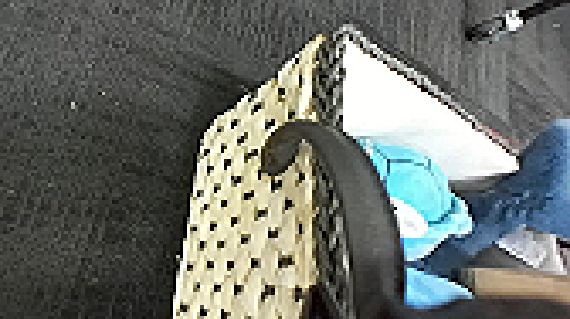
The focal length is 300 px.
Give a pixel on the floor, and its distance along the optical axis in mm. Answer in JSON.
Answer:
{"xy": [89, 127], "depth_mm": 286}

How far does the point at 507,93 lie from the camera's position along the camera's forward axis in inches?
33.20

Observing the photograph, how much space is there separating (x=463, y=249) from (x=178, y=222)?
1.071 feet

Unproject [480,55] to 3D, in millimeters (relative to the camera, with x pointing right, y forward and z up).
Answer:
(512, 778, 288)

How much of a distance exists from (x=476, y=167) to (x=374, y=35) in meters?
0.32

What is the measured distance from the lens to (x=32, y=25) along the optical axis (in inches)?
10.66

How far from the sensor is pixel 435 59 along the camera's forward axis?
0.66 m

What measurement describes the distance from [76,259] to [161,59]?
0.708 feet

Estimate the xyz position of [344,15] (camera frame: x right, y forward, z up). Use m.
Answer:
(0.106, 0.506, 0.255)

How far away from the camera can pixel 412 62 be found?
607 millimetres

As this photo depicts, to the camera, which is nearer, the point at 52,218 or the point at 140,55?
the point at 52,218

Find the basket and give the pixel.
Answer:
(252,225)

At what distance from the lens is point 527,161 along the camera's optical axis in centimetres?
33.9

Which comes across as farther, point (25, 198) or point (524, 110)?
point (524, 110)

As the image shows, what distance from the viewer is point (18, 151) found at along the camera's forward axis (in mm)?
255

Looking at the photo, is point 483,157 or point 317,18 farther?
point 317,18

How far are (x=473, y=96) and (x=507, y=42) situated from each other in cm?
32.4

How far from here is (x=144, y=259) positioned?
0.978ft

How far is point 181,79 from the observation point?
341 mm
